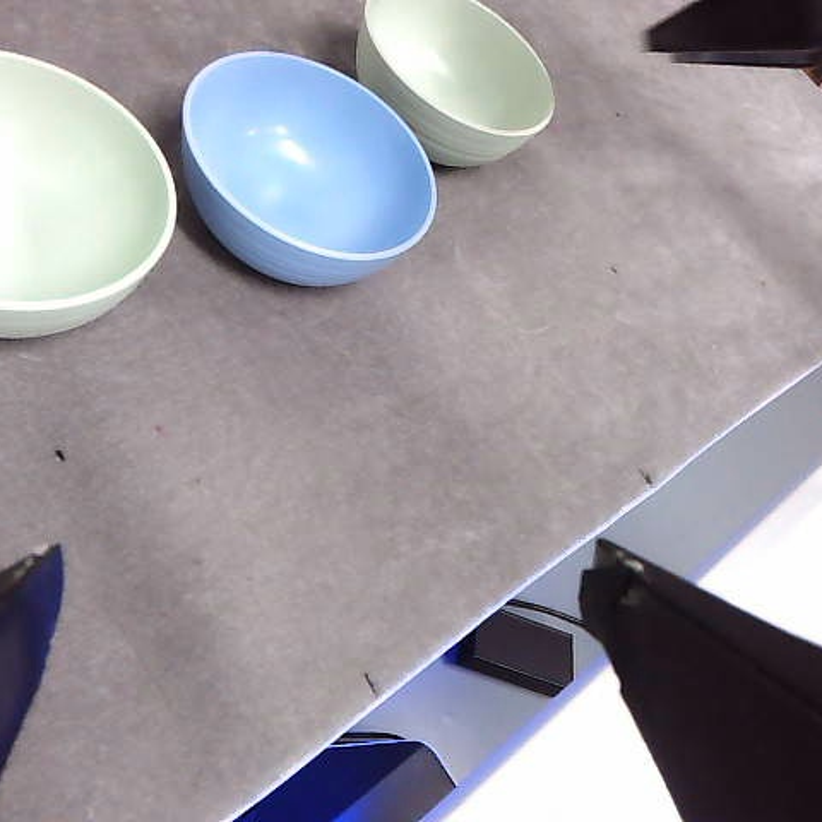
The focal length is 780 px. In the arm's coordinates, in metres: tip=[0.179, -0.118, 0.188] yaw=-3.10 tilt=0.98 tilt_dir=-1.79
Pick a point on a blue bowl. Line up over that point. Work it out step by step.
Blue bowl: pixel (309, 178)
Going straight down, the gripper lands at: (146, 750)
Error right in the image ~ 0.055 m
Error up in the image ~ 0.306 m
Image right, in the arm's axes = (cos(yaw), sin(yaw)) = (cos(-3.10), sin(-3.10)) = (-0.999, -0.042)
Image up, in the arm's axes = (-sin(yaw), cos(yaw)) = (0.042, -0.999)
Move = error right * image right + error up * image up = 0.055 * (-0.999, -0.042) + 0.306 * (0.042, -0.999) = (-0.042, -0.308) m
Goal = tip + move = (0.179, -0.118) + (-0.042, -0.308) = (0.137, -0.426) m
Distance to move = sqrt((-0.042)**2 + (-0.308)**2) = 0.311 m
Lined up to begin with (within 0.02 m)? 0.311 >= 0.02, so no
